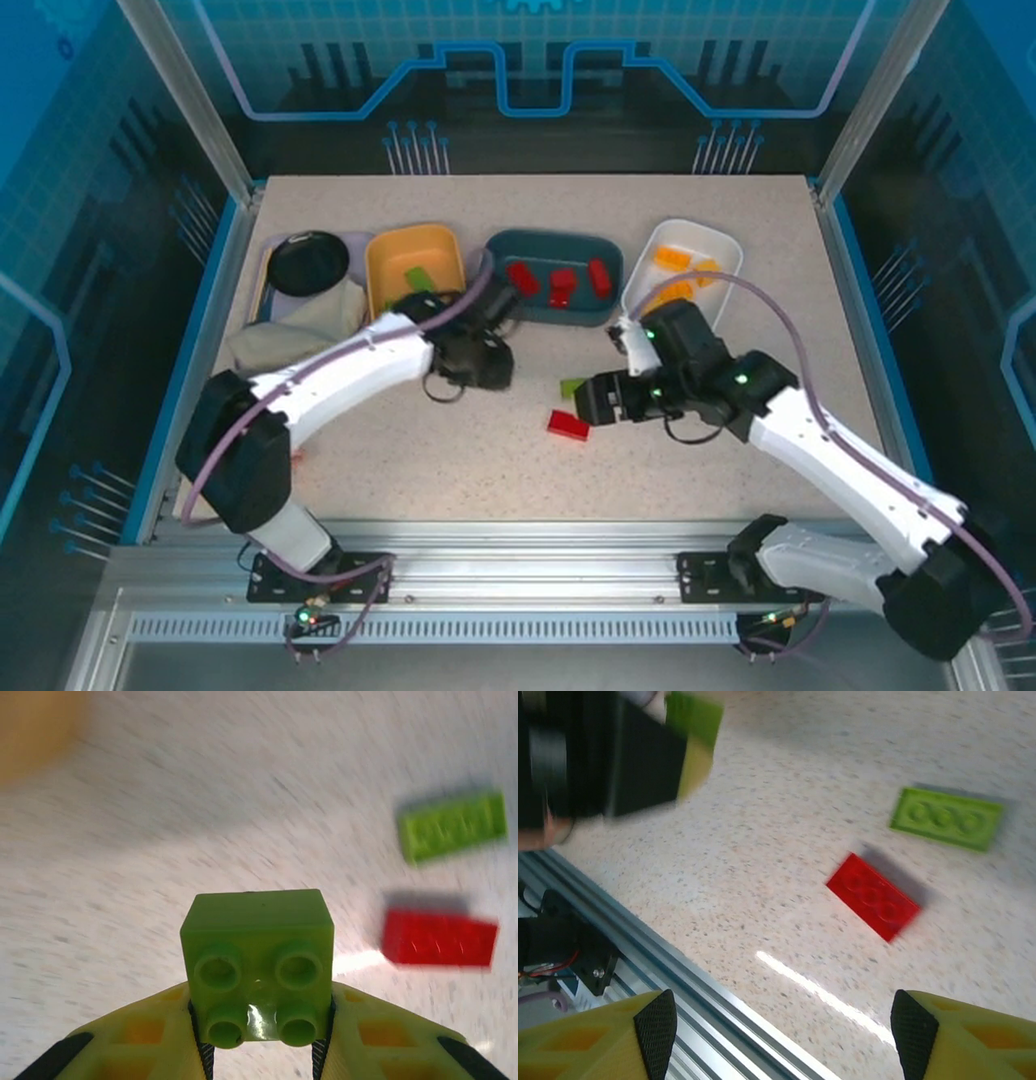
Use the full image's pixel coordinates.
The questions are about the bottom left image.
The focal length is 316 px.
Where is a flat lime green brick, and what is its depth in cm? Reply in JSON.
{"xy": [452, 824], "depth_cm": 19.2}
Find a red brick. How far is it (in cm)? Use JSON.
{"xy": [439, 938], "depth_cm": 18.9}
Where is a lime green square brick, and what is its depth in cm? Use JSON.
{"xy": [258, 962], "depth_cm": 6.8}
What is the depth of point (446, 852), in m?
0.193
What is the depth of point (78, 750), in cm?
16.7
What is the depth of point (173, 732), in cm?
17.2
